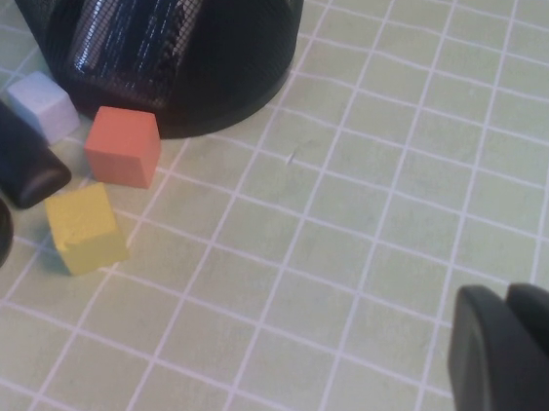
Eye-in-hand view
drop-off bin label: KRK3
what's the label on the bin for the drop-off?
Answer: the drop-off bin label is KRK3.
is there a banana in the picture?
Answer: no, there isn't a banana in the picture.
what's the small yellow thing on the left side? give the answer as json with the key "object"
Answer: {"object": "block"}
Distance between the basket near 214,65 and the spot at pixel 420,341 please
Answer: about 222 millimeters
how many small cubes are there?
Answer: three cubes
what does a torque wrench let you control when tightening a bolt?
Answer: it lets you control how much torque you put on the bolt.
